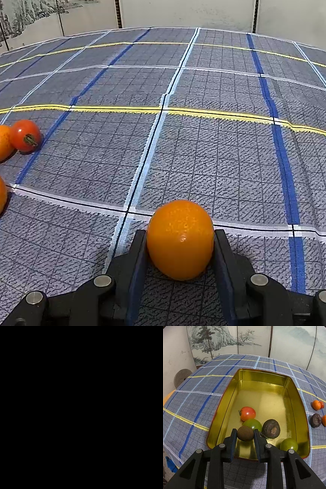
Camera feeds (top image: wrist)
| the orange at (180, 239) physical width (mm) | 31 |
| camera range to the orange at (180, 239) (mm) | 99 |
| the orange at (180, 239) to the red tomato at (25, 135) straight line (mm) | 165 |
